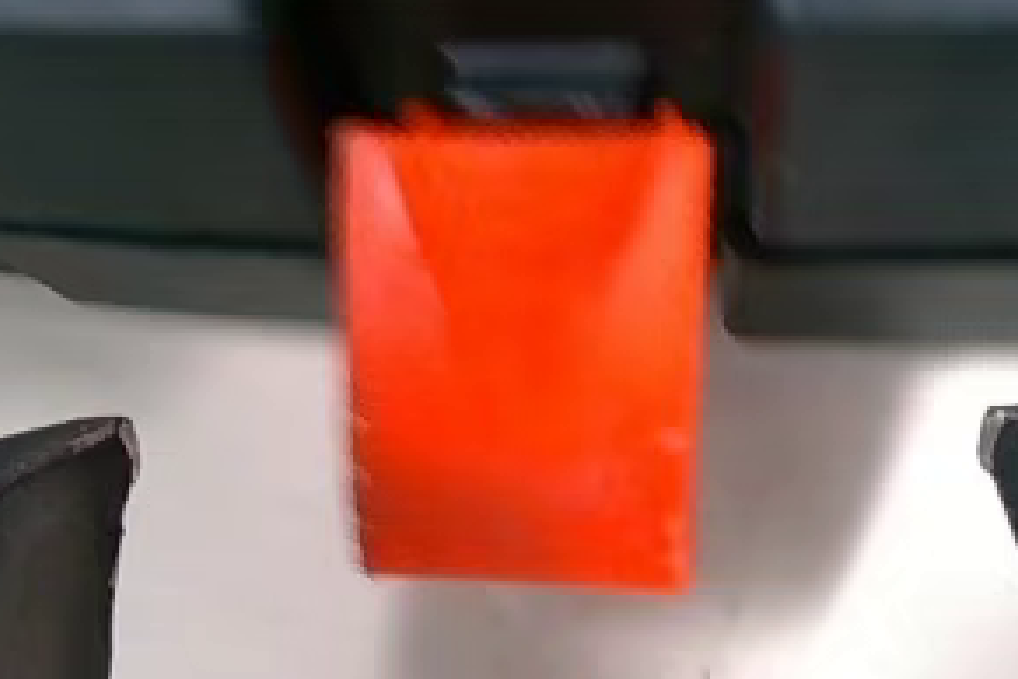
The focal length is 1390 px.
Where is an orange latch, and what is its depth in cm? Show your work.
Pixel: (522, 260)
Edges: (522, 120), (522, 579)
Size in the image = 579 − 120 = 459 px
Actual size ≈ 3.5 cm
Distance = focal length × actual size / size in the image = 1390 × 3.5 / 459 = 10.6 cm
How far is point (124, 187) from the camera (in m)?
0.126
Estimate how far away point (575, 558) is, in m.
0.107
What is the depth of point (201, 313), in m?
0.155
